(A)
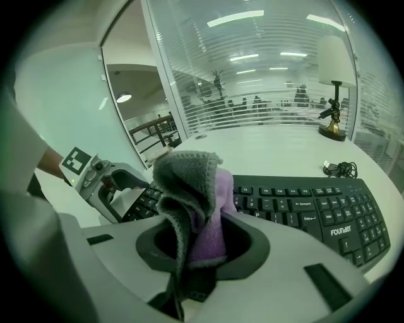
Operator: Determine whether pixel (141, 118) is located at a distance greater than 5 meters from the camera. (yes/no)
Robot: no
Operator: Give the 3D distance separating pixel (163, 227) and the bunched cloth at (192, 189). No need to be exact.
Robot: 0.04 meters
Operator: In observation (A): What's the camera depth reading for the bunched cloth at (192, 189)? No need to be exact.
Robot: 0.07 meters
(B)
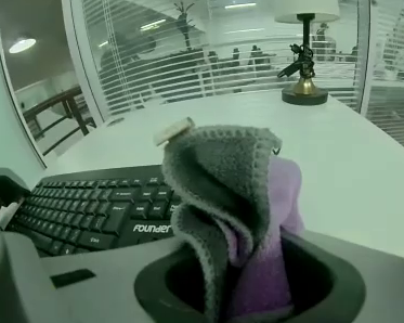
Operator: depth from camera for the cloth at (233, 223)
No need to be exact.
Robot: 0.07 meters
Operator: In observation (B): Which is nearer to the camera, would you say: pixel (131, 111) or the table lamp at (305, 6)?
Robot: the table lamp at (305, 6)
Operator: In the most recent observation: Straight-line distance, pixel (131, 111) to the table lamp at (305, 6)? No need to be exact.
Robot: 0.65 meters
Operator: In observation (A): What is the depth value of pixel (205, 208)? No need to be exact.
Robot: 0.07 meters
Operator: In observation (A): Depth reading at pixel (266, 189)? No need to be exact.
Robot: 0.12 meters
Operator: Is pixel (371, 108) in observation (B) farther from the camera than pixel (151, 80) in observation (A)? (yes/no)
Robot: no
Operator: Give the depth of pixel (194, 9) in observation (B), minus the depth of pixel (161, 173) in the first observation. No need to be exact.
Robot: 0.34 meters
